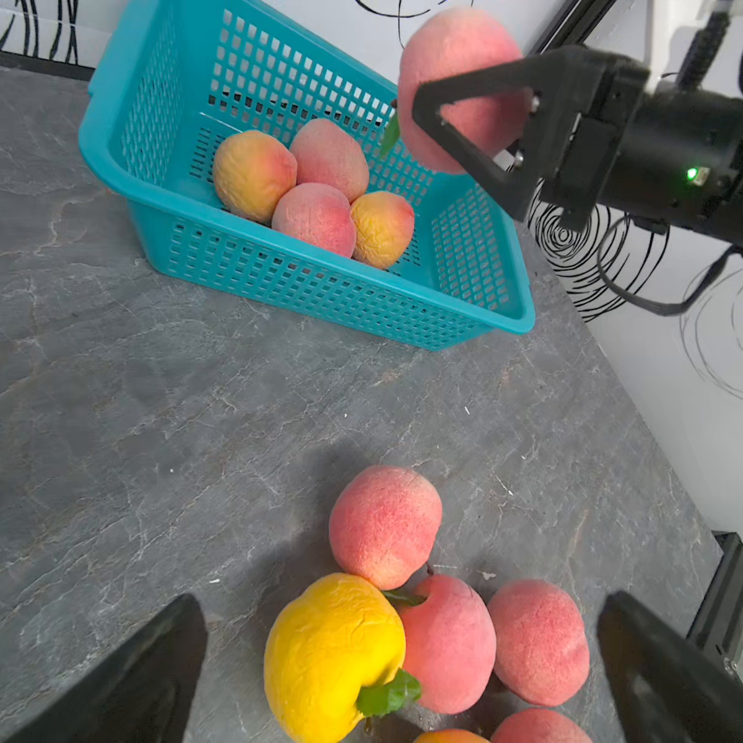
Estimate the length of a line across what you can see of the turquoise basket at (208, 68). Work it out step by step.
True size ≈ 36.1 cm
Edges: (90, 103), (513, 224)
Size in pixels = √((513 - 90)² + (224 - 103)²) = 440 px
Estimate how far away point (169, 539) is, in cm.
25.8
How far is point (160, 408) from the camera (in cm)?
28.7
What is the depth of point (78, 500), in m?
0.24
